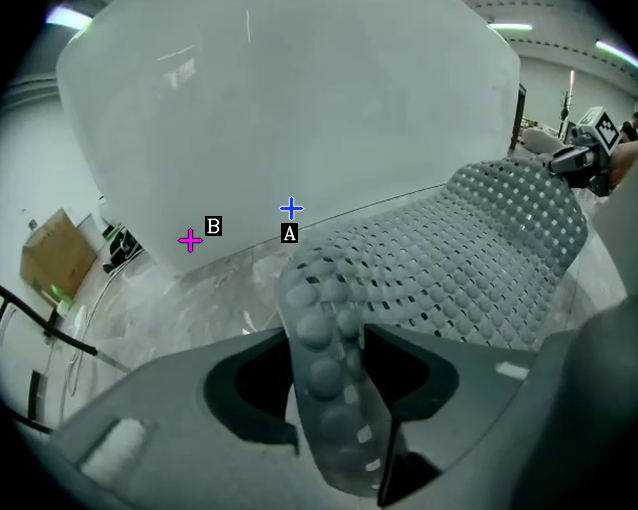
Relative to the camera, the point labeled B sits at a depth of 11 inches.
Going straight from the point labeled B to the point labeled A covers 8 inches.
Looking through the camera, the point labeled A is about 12 inches away.
